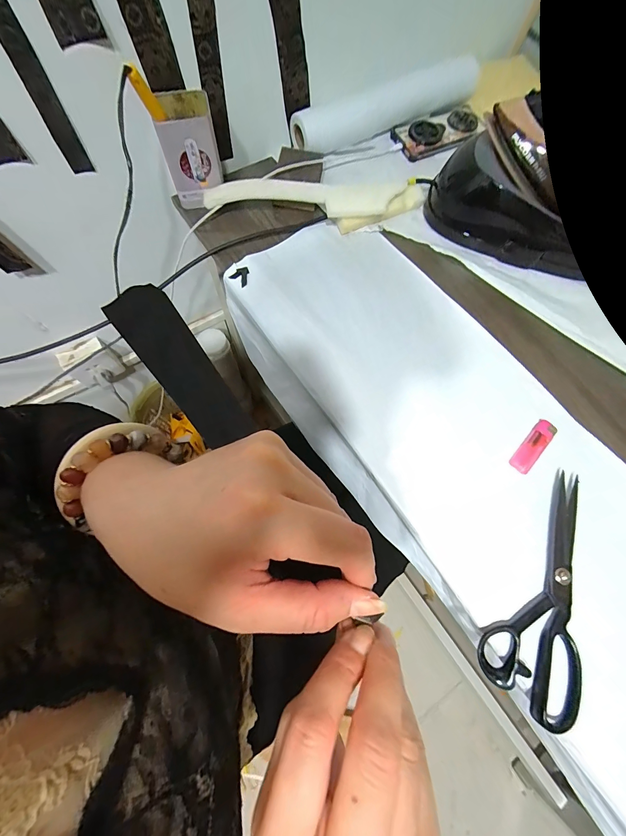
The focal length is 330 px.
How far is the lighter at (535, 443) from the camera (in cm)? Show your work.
Opposite edges: (550, 422), (516, 470)
True size across the line of sight: about 7.2 cm
Size in pixels = sqrt((550 - 516)^2 + (470 - 422)^2) = 59 px
Distance from the camera = focal length * true size / size in pixels = 330 * 7.2 / 59 = 40.3 cm
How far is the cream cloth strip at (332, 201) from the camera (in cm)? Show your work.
Opposite edges: (203, 199), (418, 206)
True size across the line of sight: about 32.4 cm
Size in pixels = sqrt((418 - 203)^2 + (206 - 199)^2) = 215 px
Distance from the camera = focal length * true size / size in pixels = 330 * 32.4 / 215 = 49.7 cm
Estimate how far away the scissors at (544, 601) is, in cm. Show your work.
Opposite edges: (558, 470), (563, 734)
True size across the line of sight: about 28.0 cm
Size in pixels = sqrt((563 - 558)^2 + (734 - 470)^2) = 264 px
Distance from the camera = focal length * true size / size in pixels = 330 * 28.0 / 264 = 35.0 cm
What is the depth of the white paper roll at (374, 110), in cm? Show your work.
Opposite edges: (293, 140), (478, 75)
True size across the line of sight: about 33.1 cm
Size in pixels = sqrt((478 - 293)^2 + (140 - 75)^2) = 196 px
Distance from the camera = focal length * true size / size in pixels = 330 * 33.1 / 196 = 55.7 cm
